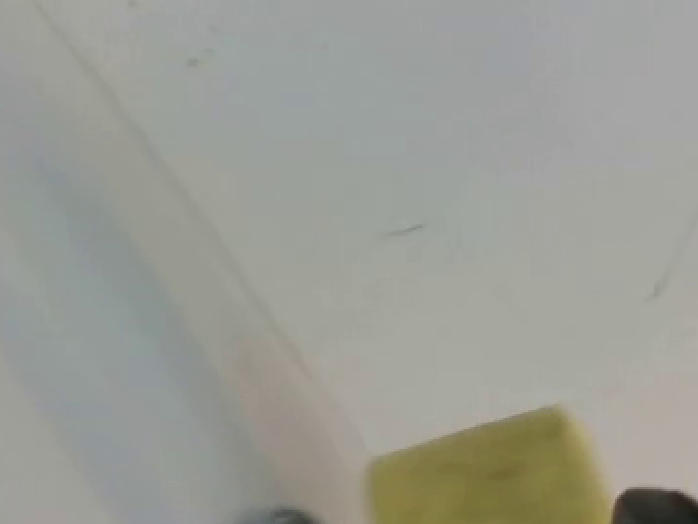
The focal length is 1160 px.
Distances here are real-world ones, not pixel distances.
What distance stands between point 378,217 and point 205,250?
0.104 meters

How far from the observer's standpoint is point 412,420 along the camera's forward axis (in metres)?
0.761

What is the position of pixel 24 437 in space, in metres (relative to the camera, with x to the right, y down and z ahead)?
(-0.116, 0.063, 0.411)

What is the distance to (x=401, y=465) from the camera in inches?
20.14

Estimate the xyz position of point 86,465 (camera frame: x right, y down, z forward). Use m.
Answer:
(-0.101, 0.078, 0.440)

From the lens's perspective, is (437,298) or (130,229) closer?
(130,229)

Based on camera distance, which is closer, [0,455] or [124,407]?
[0,455]

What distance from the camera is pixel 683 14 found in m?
0.629

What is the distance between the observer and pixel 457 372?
0.743 meters

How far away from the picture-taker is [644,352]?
74.0cm

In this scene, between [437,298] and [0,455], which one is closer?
[0,455]

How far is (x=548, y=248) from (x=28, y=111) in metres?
0.319

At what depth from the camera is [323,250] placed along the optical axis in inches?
27.40

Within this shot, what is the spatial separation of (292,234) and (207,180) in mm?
61

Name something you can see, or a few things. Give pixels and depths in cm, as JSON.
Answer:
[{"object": "yellow cup", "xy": [484, 513], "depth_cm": 49.5}]

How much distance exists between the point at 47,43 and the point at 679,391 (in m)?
0.441

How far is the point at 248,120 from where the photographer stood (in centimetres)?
65.2

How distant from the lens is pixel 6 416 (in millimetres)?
407
